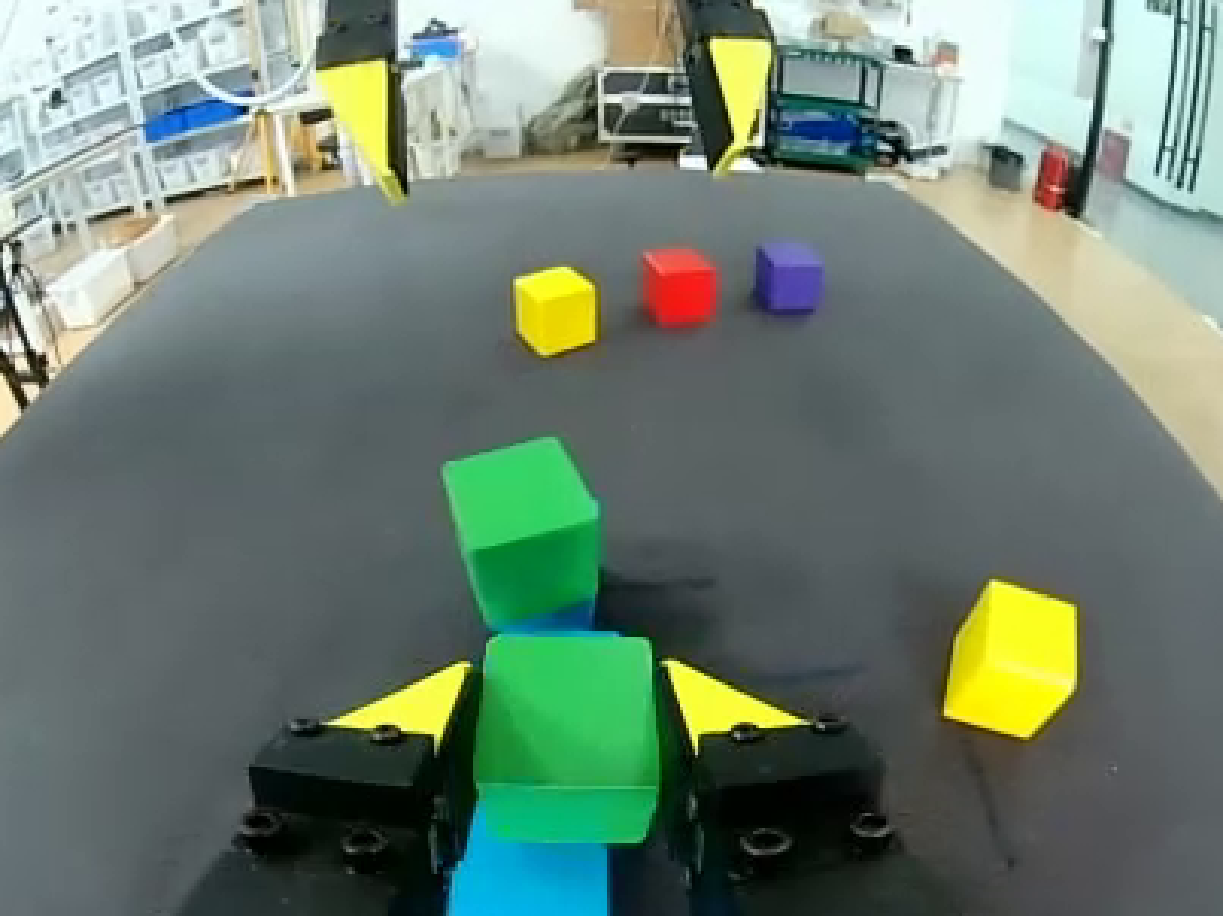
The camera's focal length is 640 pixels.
Input: Guess the length of the placed green cube at x=520, y=529. Answer in a sentence.
Output: It comes to about 1.7 inches.
Input: In the real world, how wide is the placed green cube at x=520, y=529? Tell me briefly.
Output: Roughly 1.2 inches.
Input: Looking at this photo, is the blue cube at x=535, y=890 or the placed green cube at x=520, y=529 farther from where the picture was taken? Tell me briefly.
Output: Looks like the placed green cube.
